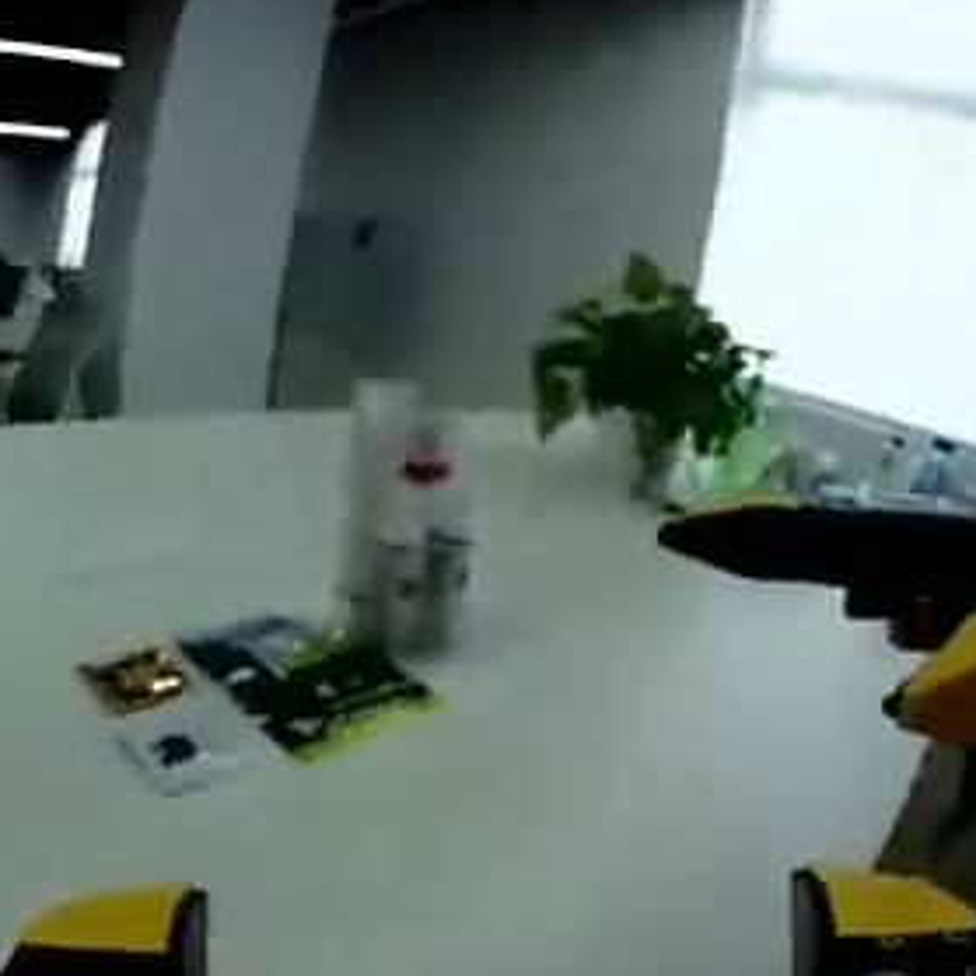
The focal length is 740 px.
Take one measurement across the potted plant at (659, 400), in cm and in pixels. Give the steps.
Actual span ≈ 36.4 cm
Edges: (562, 317), (718, 451)
Span in the image = sqrt((718 - 562)^2 + (451 - 317)^2) = 206 px
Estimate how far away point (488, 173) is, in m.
2.956
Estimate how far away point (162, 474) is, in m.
0.841
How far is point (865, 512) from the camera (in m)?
0.218
